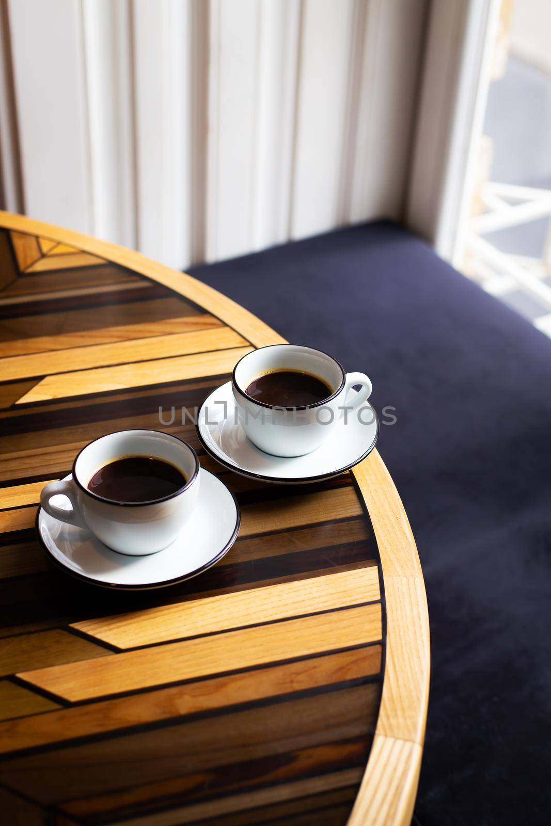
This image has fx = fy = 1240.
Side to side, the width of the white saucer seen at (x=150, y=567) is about 13.7 centimeters.
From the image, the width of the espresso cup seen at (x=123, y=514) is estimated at 8.7 centimeters.
